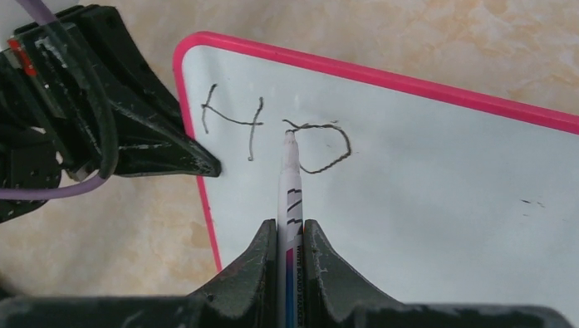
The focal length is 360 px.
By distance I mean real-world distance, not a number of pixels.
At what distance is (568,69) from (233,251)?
35.9 cm

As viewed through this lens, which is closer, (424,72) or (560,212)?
(560,212)

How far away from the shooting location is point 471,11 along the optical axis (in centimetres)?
36.4

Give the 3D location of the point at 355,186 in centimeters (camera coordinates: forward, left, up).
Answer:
(21.1, -3.9, -1.3)

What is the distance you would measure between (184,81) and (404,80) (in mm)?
124

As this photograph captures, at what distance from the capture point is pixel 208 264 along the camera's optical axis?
0.408 meters

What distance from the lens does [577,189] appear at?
0.162 meters

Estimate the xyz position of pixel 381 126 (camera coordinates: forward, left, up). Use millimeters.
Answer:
(179, -46, 19)

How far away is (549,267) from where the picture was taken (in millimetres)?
196

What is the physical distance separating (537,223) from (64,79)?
0.275 m

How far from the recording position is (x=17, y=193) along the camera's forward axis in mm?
247

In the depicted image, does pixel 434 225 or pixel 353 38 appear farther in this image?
pixel 353 38

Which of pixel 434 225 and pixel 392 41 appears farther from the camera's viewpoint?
pixel 392 41

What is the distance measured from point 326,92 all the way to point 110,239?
1.248ft

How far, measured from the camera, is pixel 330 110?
18.2cm

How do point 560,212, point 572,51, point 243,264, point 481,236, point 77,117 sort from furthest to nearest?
point 572,51 > point 77,117 > point 481,236 > point 560,212 > point 243,264

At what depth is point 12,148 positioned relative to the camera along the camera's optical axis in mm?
270

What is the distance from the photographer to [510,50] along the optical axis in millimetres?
350

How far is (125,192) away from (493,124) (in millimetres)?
414

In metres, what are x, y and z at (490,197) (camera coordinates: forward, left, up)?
(0.183, -0.106, -0.017)

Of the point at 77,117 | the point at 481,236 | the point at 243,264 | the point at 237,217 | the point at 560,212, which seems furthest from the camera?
the point at 237,217

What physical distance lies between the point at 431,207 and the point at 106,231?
1.303 feet

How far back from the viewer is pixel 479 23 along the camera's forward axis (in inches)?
14.20
